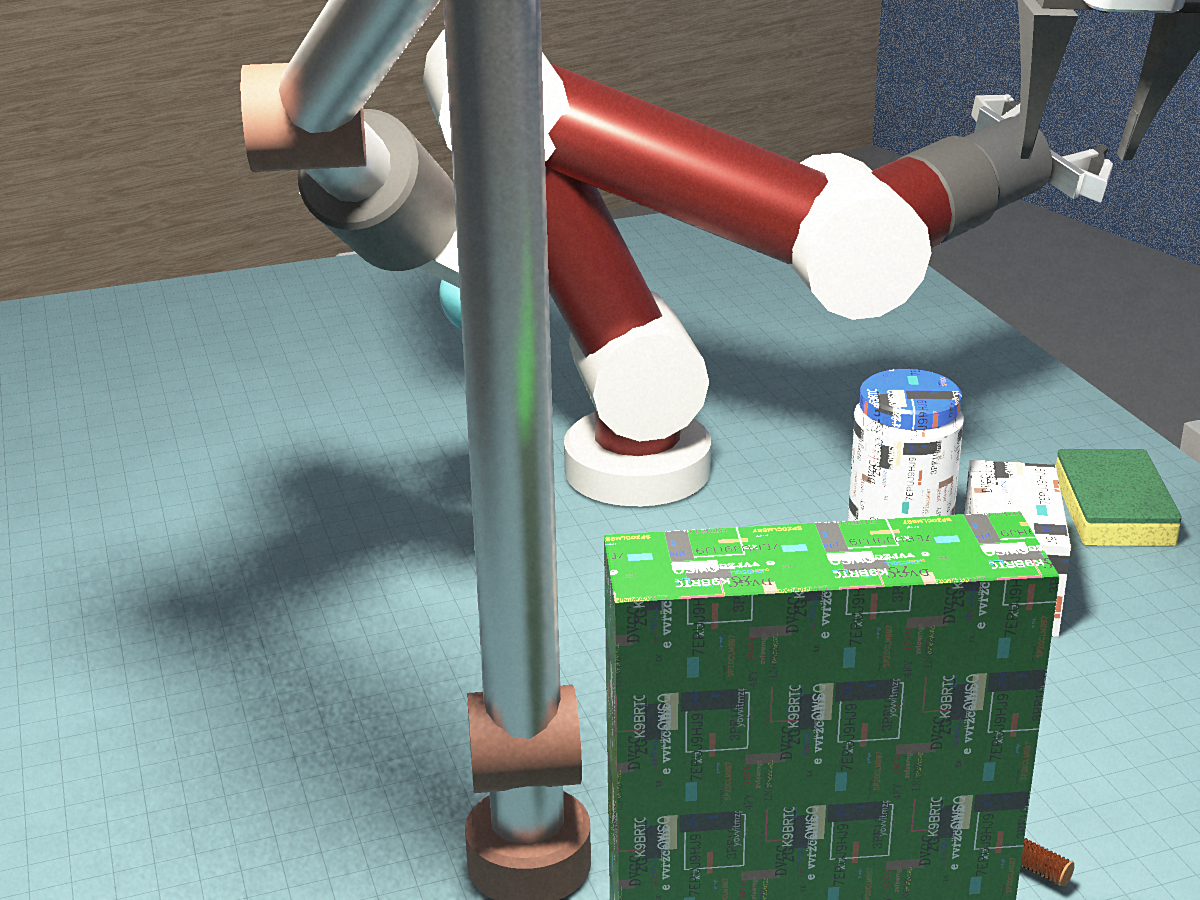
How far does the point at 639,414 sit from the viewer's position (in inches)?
50.50

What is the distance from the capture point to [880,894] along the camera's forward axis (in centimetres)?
82.1

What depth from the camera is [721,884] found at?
81.0cm

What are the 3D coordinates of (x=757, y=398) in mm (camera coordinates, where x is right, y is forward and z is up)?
(138, 1480, 45)

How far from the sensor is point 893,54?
4787 millimetres

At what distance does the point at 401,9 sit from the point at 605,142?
1.392ft

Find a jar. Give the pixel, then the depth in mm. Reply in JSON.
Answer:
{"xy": [905, 446], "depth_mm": 1146}

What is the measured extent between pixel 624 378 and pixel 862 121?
382.5cm

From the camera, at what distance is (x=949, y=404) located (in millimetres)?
1145

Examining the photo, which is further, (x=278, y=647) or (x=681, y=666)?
(x=278, y=647)

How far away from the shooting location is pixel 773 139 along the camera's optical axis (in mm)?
4740

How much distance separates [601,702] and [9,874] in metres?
0.37

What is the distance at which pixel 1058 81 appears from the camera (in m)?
4.31

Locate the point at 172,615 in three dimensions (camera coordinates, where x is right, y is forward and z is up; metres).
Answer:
(-0.302, 1.193, -0.117)

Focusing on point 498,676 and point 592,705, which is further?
point 592,705

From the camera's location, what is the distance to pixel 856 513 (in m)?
1.20

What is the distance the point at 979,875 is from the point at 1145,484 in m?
0.55

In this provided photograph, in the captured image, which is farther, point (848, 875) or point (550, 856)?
point (550, 856)
